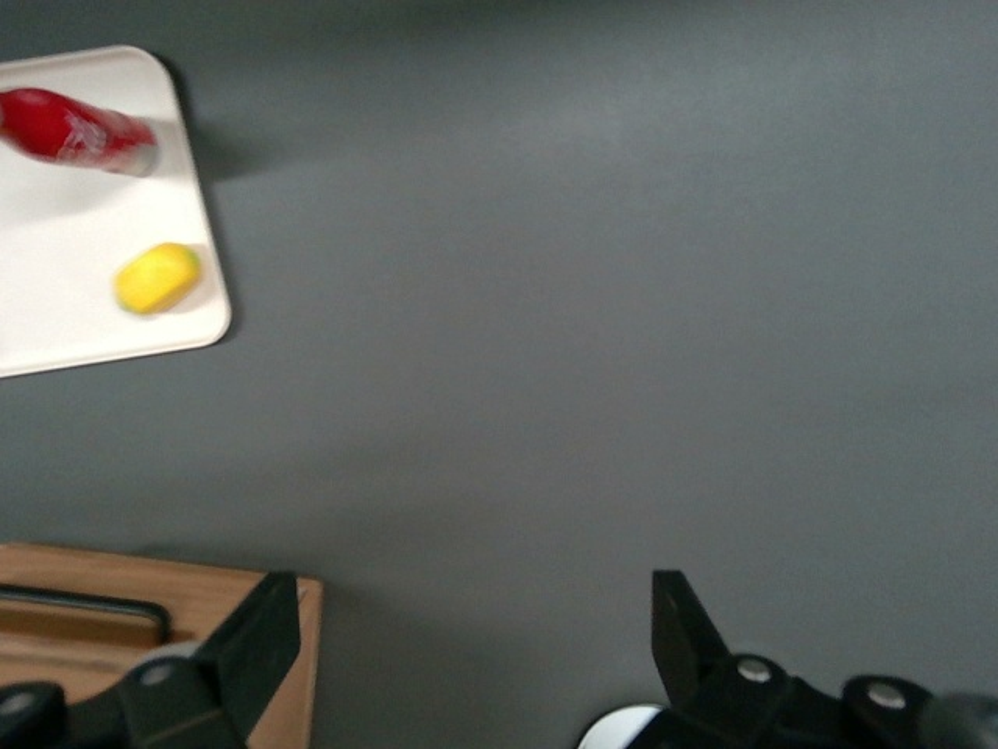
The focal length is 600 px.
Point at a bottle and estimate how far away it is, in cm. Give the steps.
Location: (53, 128)
Edges: (69, 164), (84, 103)
Span in pixels = sqrt((84 - 69)**2 + (164 - 103)**2) = 63 px
Physical span ~ 4.4 cm
Depth = focal length * physical span / span in pixels = 600 * 4.4 / 63 = 41.9 cm
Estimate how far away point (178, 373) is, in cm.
57.6
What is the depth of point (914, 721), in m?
0.08
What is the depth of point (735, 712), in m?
0.09
